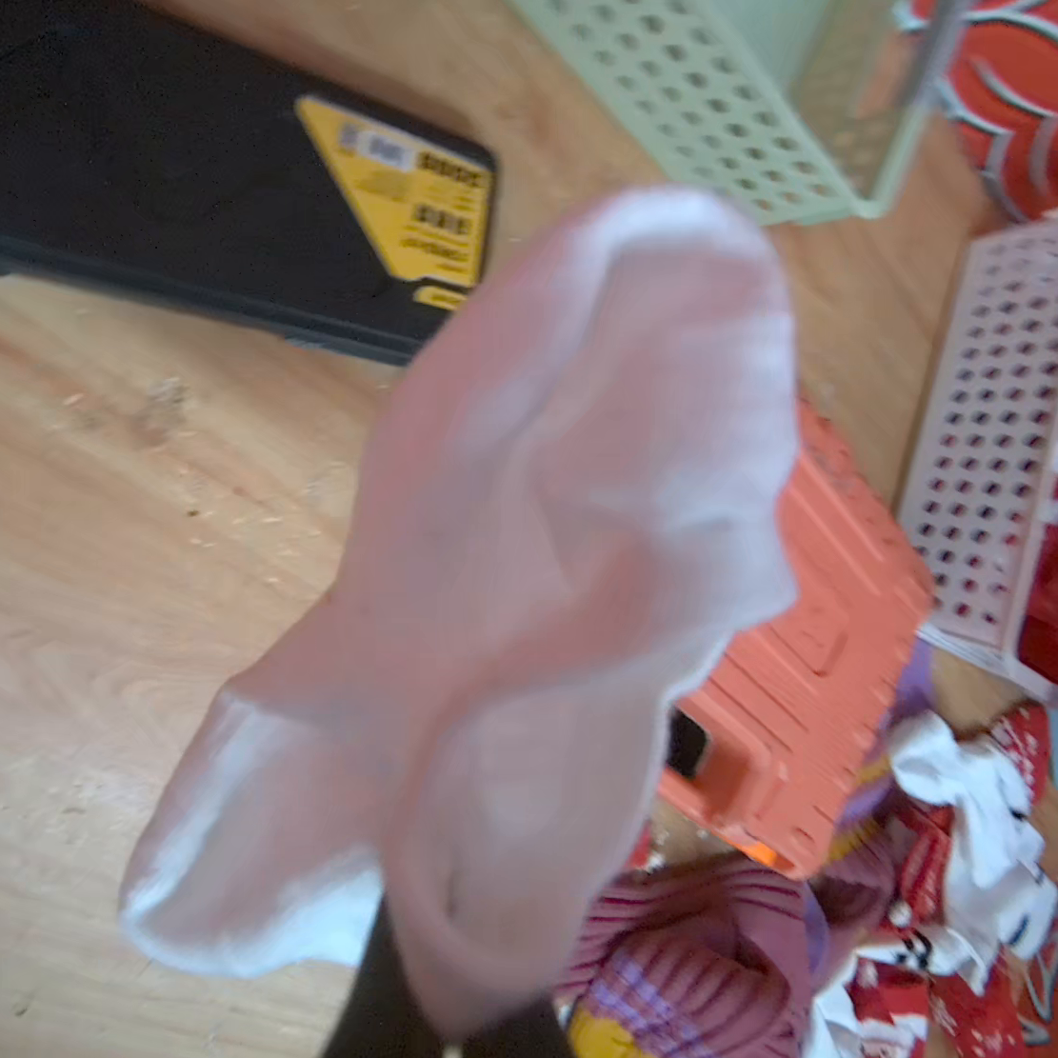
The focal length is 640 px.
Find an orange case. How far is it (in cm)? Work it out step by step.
Location: (789, 705)
Opposite edges: (730, 842), (871, 492)
Apparent size = sqrt((871 - 730)**2 + (842 - 492)**2) = 377 px
Physical size ~ 18.5 cm
Depth = focal length * physical size / apparent size = 640 * 18.5 / 377 = 31.4 cm
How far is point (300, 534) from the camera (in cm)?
26.7
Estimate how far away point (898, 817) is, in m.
0.45
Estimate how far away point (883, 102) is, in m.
0.32
